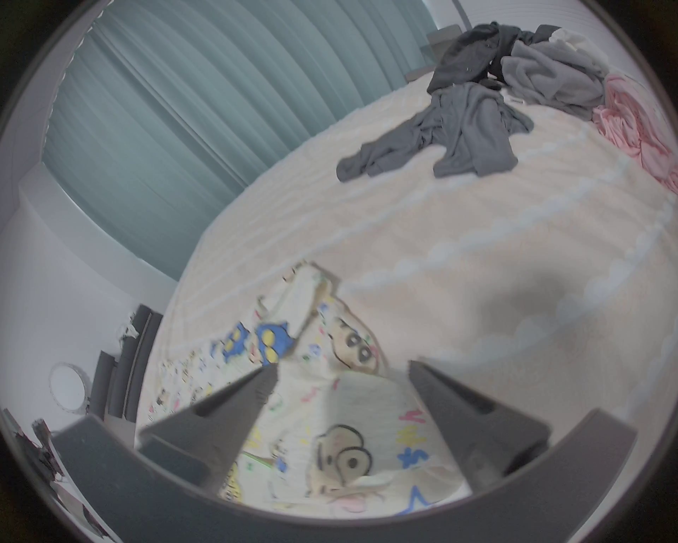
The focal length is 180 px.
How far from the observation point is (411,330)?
11.3cm

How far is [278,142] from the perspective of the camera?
1023 millimetres

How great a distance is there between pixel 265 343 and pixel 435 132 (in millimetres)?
332

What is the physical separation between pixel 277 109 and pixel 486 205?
51.08 inches

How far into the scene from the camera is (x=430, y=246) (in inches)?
5.44

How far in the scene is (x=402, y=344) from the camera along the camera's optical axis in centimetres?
11.0

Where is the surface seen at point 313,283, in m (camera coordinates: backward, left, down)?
(-0.156, 0.021, 0.010)

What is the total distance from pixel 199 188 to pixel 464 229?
1.684m

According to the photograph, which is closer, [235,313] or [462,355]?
[462,355]

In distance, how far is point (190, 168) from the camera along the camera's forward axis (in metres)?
1.010

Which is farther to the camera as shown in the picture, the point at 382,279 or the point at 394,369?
the point at 382,279

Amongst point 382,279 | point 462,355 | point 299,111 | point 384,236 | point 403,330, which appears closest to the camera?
point 462,355

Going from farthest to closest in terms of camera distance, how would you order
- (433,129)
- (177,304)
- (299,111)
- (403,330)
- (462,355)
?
(299,111) > (177,304) > (433,129) > (403,330) > (462,355)

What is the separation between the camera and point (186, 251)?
5.164ft

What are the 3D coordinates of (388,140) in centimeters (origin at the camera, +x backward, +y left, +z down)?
(-23.2, -7.5, -19.6)

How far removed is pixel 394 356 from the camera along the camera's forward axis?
0.109 meters

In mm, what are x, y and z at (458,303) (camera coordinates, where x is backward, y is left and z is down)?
(-105, -77, 20)

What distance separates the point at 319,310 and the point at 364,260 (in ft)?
0.202

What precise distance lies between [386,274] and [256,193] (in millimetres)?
723

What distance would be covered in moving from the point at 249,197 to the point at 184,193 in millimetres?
998

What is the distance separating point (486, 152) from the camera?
0.132 m

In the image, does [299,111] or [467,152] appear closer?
[467,152]

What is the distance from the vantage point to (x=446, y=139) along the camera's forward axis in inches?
7.24
